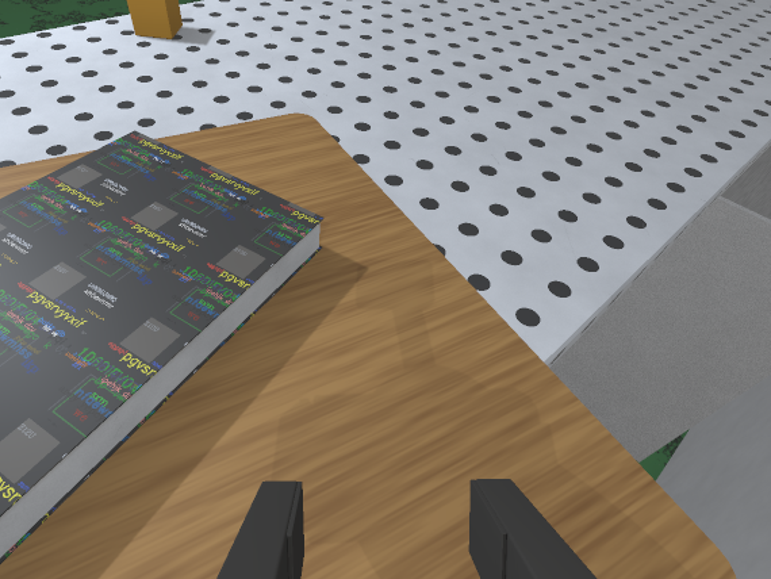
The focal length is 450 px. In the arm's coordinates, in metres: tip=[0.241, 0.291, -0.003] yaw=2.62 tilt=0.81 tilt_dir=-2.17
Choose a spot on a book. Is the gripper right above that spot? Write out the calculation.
Book: pixel (68, 336)
Spot straight below the gripper: (357, 573)
Error right in the image ~ -0.135 m
Error up in the image ~ 0.093 m
Image right, in the arm's axes = (cos(yaw), sin(yaw)) = (cos(2.62), sin(2.62)) = (-0.867, 0.498)
Image up, in the arm's axes = (-sin(yaw), cos(yaw)) = (-0.498, -0.867)
Move = error right * image right + error up * image up = -0.135 * (-0.867, 0.498) + 0.093 * (-0.498, -0.867) = (0.071, -0.148) m
Goal = tip + move = (0.241, 0.291) + (0.071, -0.148) = (0.312, 0.143) m
Length of the move = sqrt(0.071**2 + (-0.148)**2) = 0.164 m
Lined up (within 0.02 m)? 0.164 >= 0.02, so no
